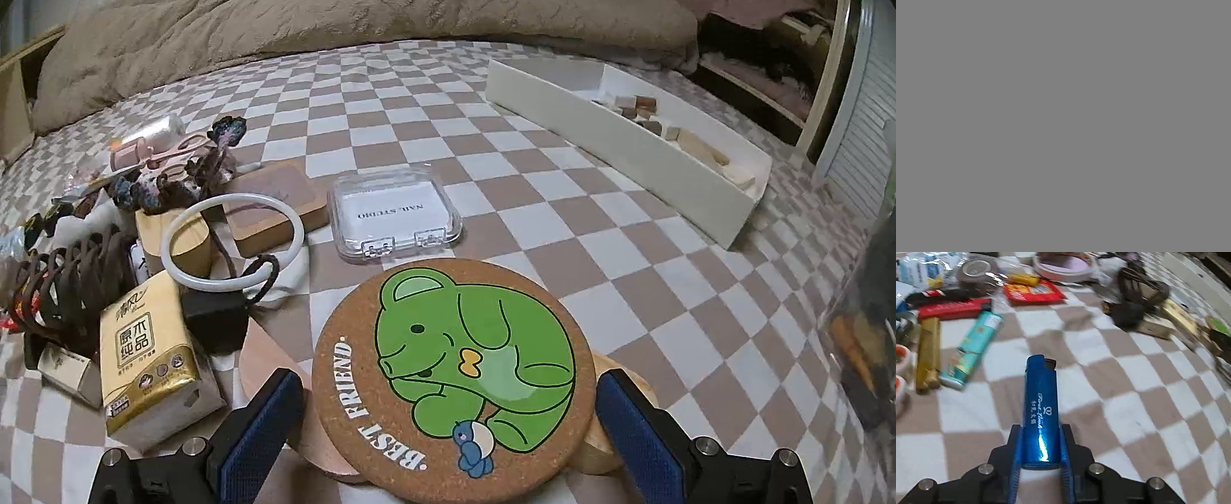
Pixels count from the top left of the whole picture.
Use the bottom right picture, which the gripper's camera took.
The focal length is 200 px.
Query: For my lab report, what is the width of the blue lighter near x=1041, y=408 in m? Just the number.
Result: 0.022
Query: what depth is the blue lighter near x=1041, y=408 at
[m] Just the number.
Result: 0.122
